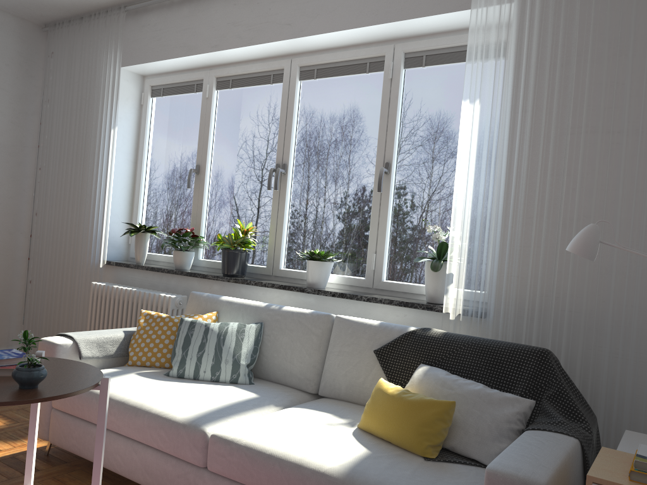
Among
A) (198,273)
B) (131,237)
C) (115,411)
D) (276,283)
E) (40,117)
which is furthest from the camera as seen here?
(40,117)

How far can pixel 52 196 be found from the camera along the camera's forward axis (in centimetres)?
465

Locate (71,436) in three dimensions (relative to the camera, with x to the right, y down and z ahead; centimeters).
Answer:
(-118, 86, 261)

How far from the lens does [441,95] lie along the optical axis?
317cm

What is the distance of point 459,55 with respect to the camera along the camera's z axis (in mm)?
3115

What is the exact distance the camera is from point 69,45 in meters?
4.61

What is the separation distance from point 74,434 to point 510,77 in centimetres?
263

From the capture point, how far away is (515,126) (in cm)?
260

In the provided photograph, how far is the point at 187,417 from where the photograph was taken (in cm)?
227

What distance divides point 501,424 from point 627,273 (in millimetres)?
878

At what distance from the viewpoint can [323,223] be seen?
3575 mm

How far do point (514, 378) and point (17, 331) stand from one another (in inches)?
174

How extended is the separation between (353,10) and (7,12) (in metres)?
3.22

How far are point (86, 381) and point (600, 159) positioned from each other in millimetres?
2218

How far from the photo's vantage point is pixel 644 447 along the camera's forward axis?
1.56m

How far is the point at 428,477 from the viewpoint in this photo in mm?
1824

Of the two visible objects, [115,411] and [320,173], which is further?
[320,173]

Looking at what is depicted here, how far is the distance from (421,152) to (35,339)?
141 inches

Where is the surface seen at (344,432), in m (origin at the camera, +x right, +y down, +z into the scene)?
(0.08, 0.70, 2.16)

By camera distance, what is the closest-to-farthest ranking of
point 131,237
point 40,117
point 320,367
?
1. point 320,367
2. point 131,237
3. point 40,117

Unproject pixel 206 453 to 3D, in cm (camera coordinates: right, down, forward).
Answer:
(-45, 78, 216)

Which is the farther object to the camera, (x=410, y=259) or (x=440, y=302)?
(x=410, y=259)

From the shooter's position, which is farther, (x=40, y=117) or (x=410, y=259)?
(x=40, y=117)
